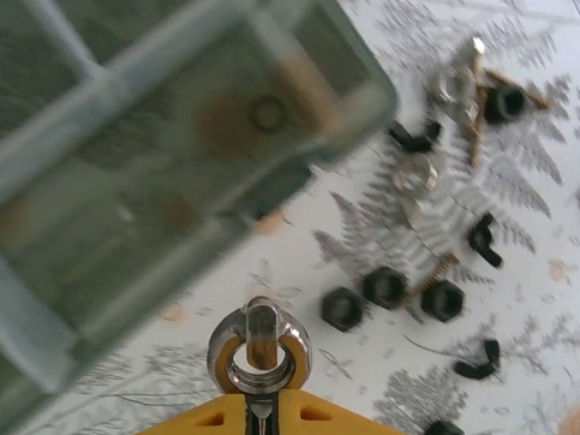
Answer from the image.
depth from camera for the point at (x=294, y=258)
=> 0.212 m
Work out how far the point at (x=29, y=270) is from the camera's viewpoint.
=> 0.177 m
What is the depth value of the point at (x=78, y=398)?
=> 0.186 m
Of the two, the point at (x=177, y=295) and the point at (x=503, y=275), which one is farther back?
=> the point at (x=503, y=275)
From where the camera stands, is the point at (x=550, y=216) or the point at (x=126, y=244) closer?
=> the point at (x=126, y=244)
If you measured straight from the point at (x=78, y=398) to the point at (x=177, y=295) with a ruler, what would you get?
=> 0.059 m
